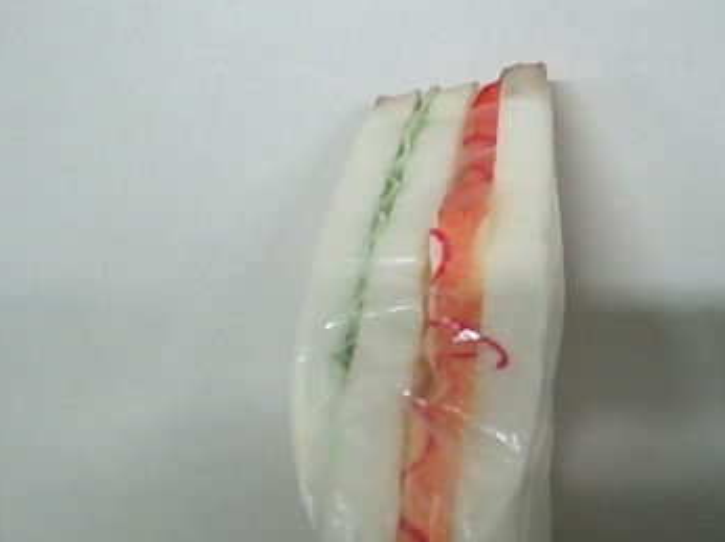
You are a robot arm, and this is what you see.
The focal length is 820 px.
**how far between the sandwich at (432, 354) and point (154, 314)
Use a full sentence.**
Between the sandwich at (432, 354) and point (154, 314), the distance is 0.139 metres.

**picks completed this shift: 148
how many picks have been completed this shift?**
148 picks have been completed this shift.

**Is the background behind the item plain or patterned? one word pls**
Plain

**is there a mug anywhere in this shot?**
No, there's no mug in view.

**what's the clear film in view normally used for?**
Wrapping and protecting food

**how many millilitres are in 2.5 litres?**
There are 2500 millilitres in 2.5 litres.

